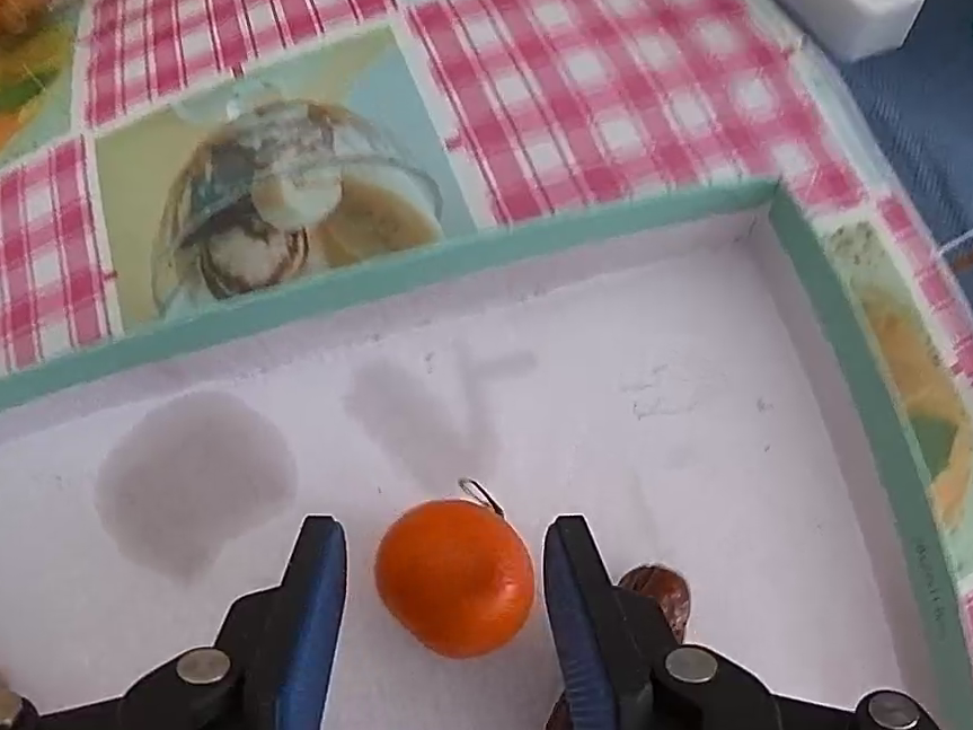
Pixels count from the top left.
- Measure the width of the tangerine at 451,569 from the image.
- ~3.1 cm
